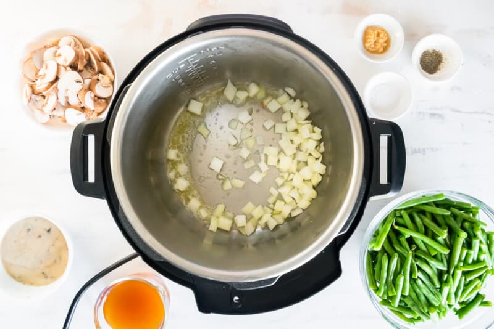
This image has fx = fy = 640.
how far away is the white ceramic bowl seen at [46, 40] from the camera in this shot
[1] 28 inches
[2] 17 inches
[1]

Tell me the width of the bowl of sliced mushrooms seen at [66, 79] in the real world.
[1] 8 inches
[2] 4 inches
[2]

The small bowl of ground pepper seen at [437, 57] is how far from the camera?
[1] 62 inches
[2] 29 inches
[2]

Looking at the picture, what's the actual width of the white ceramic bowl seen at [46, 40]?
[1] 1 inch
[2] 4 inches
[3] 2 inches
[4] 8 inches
[2]

